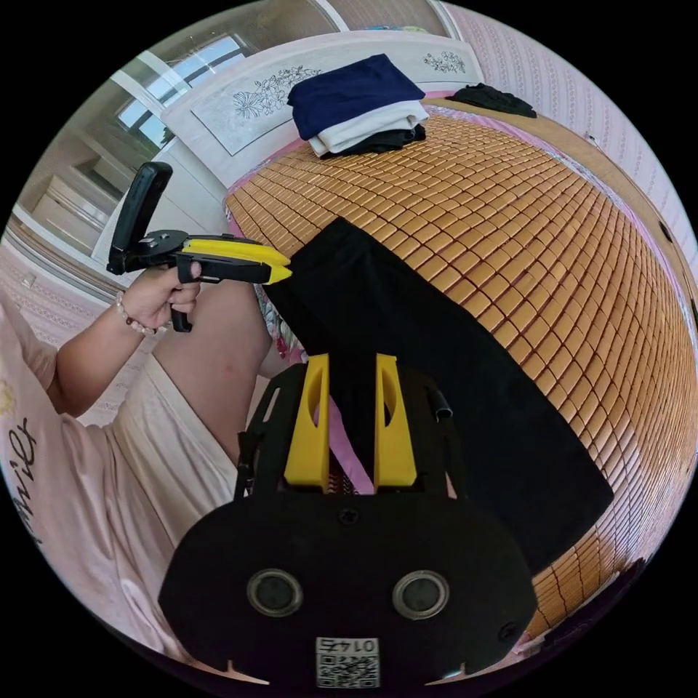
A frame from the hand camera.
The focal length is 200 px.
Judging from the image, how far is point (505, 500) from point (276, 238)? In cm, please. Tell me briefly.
Straight line: 55 cm.
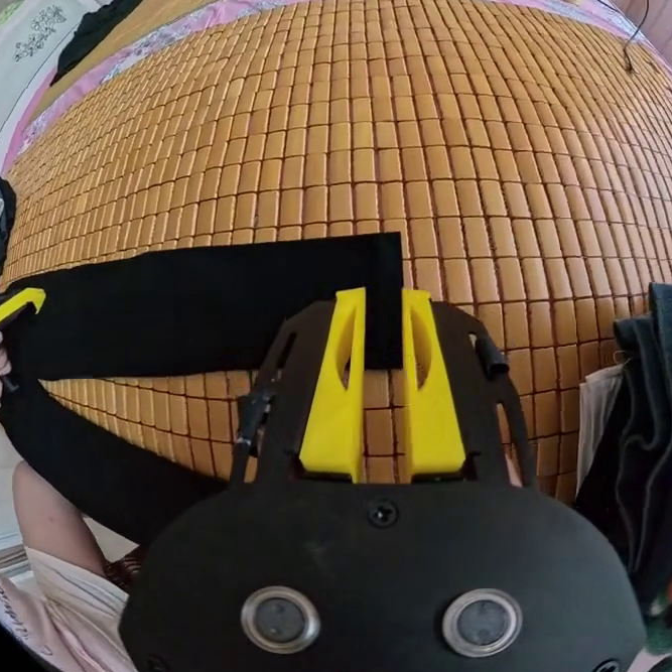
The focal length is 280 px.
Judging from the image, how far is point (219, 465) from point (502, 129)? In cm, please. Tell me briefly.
Straight line: 44 cm.
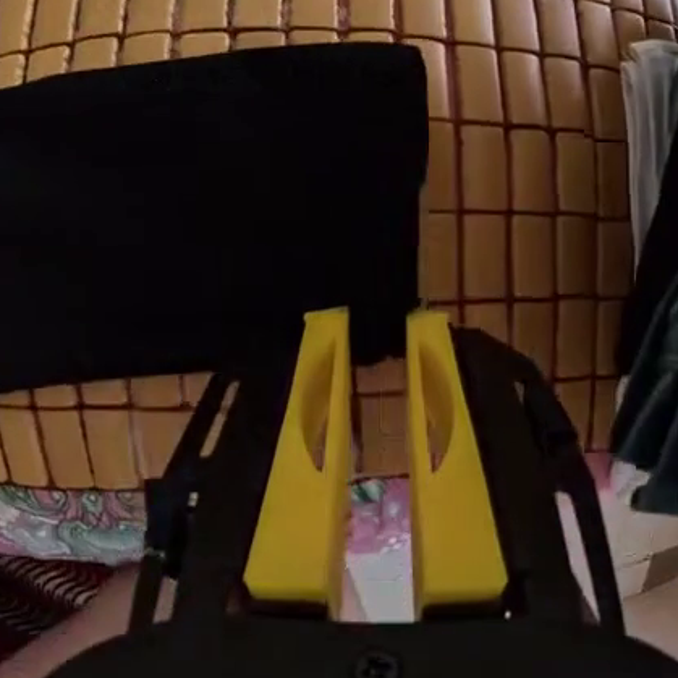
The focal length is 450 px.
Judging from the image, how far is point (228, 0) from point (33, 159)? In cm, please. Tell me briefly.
Straight line: 10 cm.
